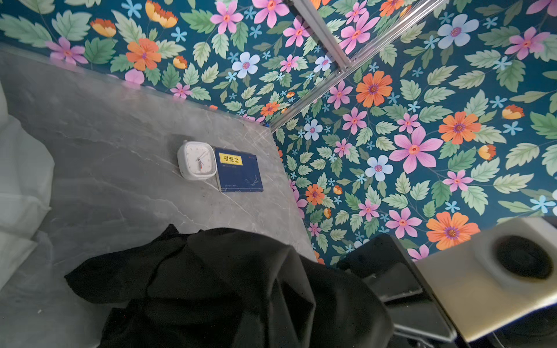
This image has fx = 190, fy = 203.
The white square clock has a width of 96 mm.
Along the camera's viewing axis, the blue book is 634 mm out.
Of the white square clock and the black cloth, the more remote from the camera is the white square clock.
